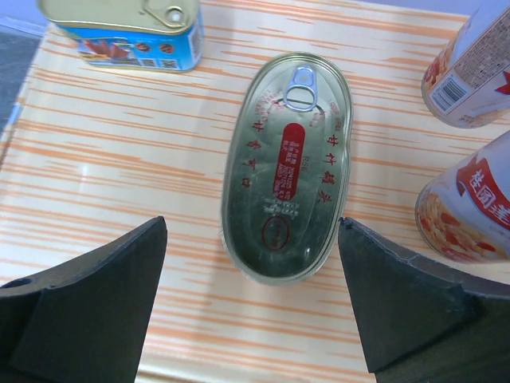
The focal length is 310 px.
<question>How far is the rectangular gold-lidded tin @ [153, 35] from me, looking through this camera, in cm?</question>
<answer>20.2 centimeters</answer>
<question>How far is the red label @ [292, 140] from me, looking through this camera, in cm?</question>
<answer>19.1 centimeters</answer>
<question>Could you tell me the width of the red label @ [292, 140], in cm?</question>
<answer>1.3 centimeters</answer>
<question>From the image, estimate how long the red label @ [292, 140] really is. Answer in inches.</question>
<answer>2.0 inches</answer>
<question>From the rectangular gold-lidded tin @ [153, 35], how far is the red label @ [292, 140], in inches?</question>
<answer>4.5 inches</answer>
